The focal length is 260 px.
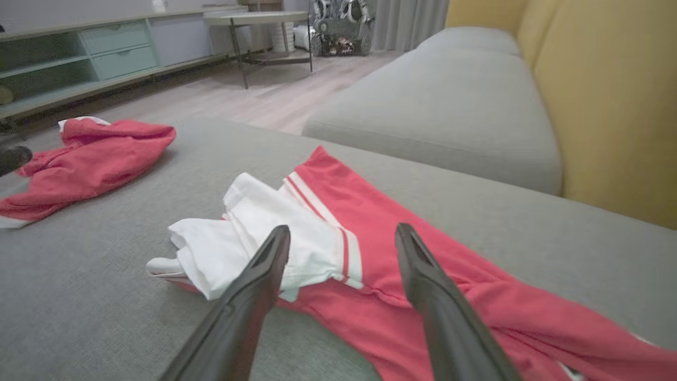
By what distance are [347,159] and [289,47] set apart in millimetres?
3289

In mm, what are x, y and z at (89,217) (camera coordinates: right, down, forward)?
(-277, 6, 281)

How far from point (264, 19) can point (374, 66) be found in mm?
1194

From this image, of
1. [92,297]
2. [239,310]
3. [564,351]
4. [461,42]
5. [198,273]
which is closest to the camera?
[239,310]

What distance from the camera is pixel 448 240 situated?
0.21 m

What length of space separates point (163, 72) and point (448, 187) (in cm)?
251.0

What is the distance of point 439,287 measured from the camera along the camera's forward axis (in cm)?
7.6

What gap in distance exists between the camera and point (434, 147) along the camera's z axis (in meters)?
0.50

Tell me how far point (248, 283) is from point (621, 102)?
58.1cm

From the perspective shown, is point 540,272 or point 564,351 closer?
point 564,351

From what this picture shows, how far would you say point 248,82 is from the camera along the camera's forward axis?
6.968 feet

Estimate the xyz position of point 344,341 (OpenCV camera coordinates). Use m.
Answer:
(0.003, 0.085, 0.171)

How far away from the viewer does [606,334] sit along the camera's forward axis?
0.13 m

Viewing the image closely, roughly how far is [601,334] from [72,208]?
1.589 ft

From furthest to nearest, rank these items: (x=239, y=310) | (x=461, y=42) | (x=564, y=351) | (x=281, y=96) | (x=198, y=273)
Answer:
(x=281, y=96) → (x=461, y=42) → (x=198, y=273) → (x=564, y=351) → (x=239, y=310)

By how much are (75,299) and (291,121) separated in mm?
1391

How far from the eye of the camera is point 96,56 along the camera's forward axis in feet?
5.08

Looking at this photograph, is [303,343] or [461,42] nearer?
[303,343]

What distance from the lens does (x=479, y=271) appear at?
0.18 m

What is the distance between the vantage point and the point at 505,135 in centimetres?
49.2

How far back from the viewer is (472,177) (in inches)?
13.52

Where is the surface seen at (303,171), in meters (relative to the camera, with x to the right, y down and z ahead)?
(-0.038, -0.044, 0.281)

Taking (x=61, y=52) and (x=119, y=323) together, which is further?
(x=61, y=52)
